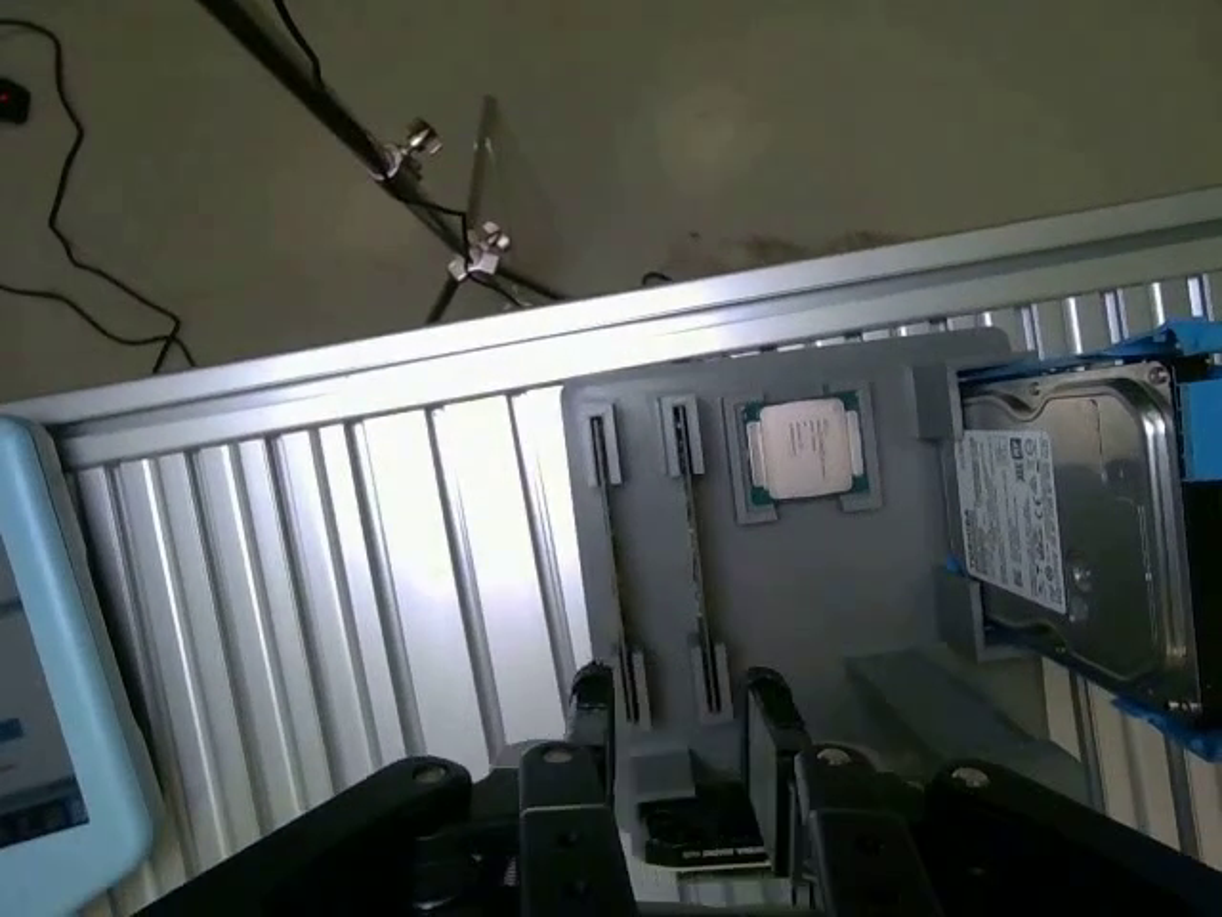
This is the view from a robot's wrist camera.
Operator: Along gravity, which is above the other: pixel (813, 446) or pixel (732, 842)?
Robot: Pixel (732, 842) is higher.
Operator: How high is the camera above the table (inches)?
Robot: It's 13.9 inches up.
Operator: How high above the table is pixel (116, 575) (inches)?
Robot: Its height is 0.0 inches.
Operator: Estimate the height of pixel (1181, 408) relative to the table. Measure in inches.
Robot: It's 6.2 inches up.
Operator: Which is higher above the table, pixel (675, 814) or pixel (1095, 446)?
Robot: It's pixel (1095, 446).
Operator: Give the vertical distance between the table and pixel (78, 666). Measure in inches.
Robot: It's 1.6 inches up.
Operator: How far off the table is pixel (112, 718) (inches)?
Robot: It's 1.5 inches up.
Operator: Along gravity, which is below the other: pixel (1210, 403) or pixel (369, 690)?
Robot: It's pixel (369, 690).
